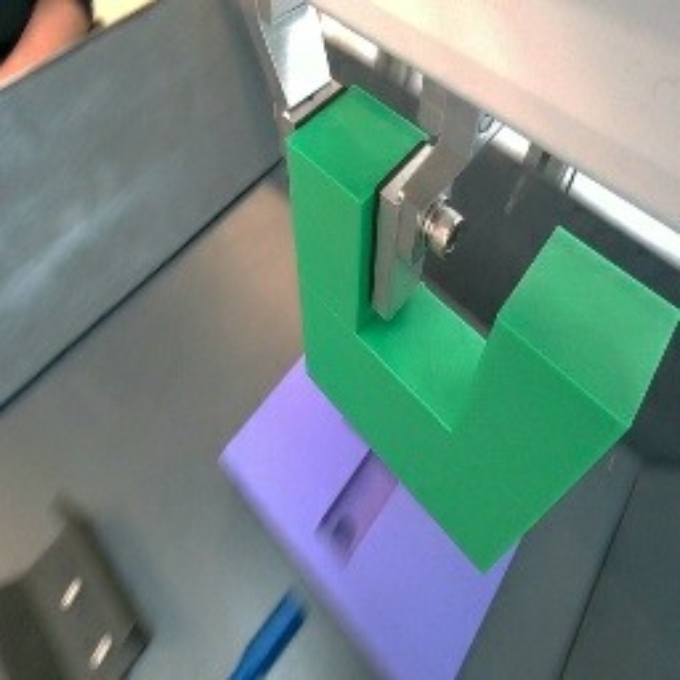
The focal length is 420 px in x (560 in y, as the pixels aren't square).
1. Say how much deeper the surface at (91,152) sits than the surface at (301,636). A rough figure will do.
Something like 5 inches.
2. Measured from the camera, is the surface at (147,107) farther than the surface at (378,179)? Return a boolean.
True
3. Which is at a greater distance from the camera, the surface at (362,391) or the surface at (320,173)?
I think the surface at (362,391).
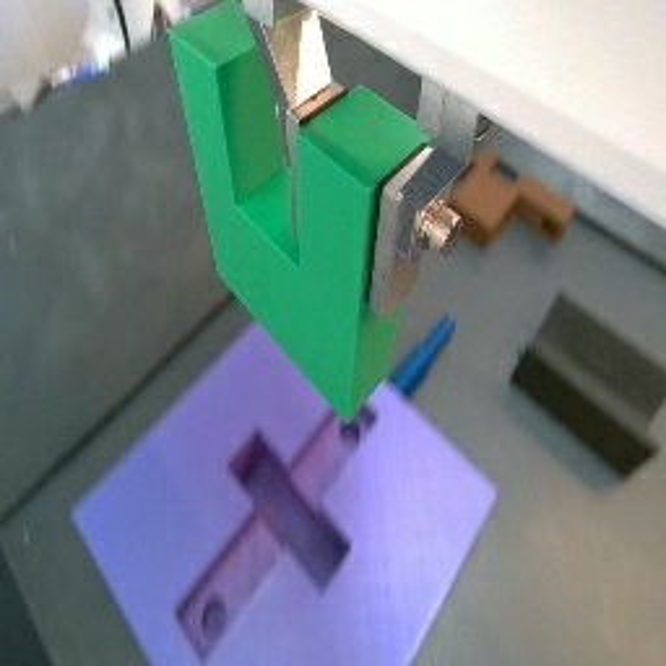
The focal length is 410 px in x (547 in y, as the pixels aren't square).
4. Say how much deeper the surface at (217,383) sits than the surface at (303,284). A rough figure will do.
Something like 7 inches.
5. Measured from the camera, is the surface at (433,27) farther than the surface at (107,232)? Return a boolean.
False
6. Which is at a greater distance from the camera, the surface at (461,89) or the surface at (76,407)?
I think the surface at (76,407).
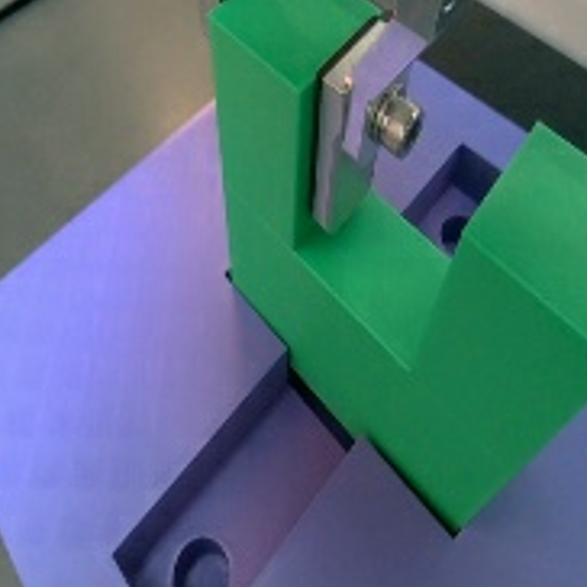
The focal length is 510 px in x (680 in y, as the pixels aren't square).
7. Measured from the camera, is the surface at (240,433) farther than the surface at (114,85)? Return a boolean.
False
8. Which is at a greater distance from the camera, the surface at (246,485) or the surface at (569,230)?
I think the surface at (246,485).
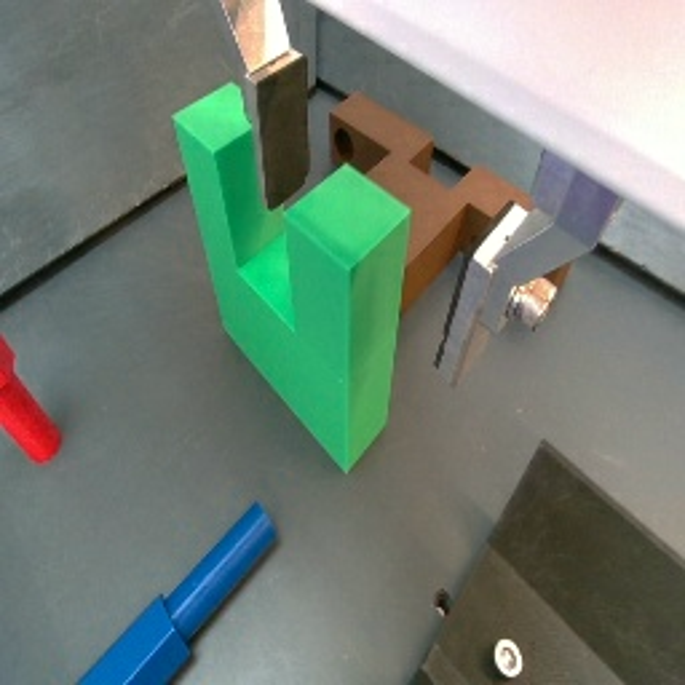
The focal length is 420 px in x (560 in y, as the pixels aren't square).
9. Which is at a greater distance from the camera, the surface at (616,408) or the surface at (402,573)?
I think the surface at (616,408).
